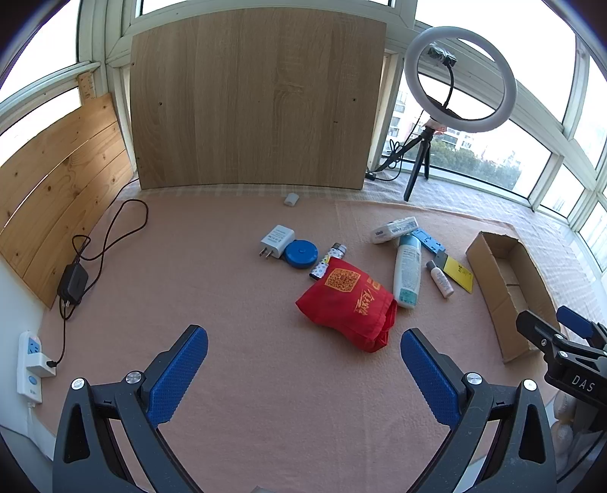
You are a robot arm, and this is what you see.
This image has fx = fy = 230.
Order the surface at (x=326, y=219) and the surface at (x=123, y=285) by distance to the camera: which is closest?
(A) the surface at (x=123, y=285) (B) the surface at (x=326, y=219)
A
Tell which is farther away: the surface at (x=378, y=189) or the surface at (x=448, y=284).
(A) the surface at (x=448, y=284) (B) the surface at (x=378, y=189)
B
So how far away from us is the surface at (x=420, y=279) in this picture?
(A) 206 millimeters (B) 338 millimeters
B
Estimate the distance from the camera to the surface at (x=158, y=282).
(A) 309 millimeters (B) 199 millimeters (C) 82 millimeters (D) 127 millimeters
A
